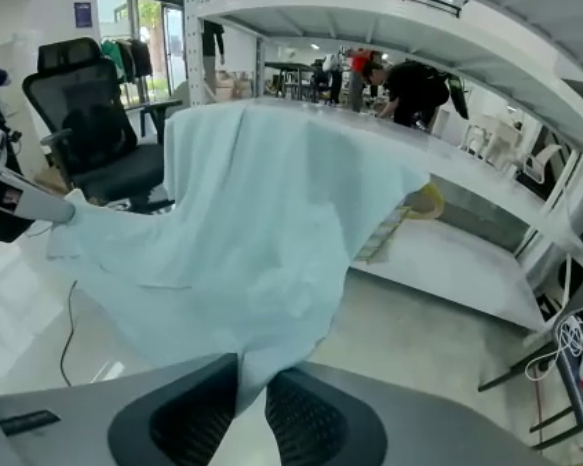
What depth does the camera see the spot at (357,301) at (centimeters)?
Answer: 95.9 centimeters
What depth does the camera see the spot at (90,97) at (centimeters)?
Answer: 65.8 centimeters
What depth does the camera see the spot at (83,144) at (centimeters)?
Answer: 68.2 centimeters
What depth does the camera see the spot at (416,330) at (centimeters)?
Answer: 87.1 centimeters
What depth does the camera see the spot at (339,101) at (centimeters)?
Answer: 487.5 centimeters
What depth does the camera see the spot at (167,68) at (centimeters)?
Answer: 355.9 centimeters
